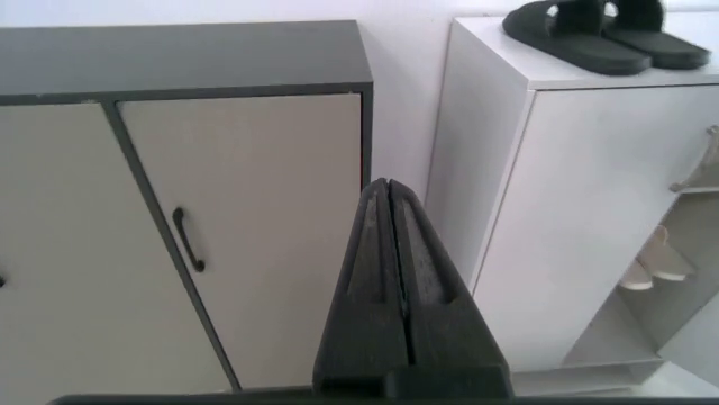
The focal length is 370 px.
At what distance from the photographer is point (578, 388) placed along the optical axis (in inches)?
34.78

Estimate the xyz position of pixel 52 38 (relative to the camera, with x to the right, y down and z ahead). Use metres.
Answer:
(-0.403, -0.225, 0.494)

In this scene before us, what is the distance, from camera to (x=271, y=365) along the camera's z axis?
2.236 ft

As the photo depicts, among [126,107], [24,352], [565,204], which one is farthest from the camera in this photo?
[24,352]

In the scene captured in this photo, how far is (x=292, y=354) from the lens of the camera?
0.663 meters

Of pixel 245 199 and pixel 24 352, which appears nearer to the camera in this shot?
pixel 245 199

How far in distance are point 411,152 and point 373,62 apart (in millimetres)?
196

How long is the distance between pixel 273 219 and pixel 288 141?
11.2 centimetres

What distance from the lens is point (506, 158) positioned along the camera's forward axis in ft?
1.425

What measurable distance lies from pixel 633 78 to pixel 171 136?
0.484 m

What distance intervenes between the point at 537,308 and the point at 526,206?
25.3 centimetres

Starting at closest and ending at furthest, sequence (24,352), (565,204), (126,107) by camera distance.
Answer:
1. (126,107)
2. (565,204)
3. (24,352)

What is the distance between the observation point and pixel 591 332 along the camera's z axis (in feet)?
2.799

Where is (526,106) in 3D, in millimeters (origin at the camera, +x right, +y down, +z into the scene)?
(181, -107, 389)

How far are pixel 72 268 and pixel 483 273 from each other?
0.576m

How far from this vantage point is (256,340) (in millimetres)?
626

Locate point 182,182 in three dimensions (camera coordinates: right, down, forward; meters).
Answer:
(-0.196, -0.028, 0.420)

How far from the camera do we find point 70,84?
14.43 inches

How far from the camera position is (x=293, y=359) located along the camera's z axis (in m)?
0.672

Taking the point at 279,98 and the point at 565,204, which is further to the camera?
the point at 565,204

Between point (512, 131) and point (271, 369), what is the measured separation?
0.582m

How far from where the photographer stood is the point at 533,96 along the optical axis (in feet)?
1.256
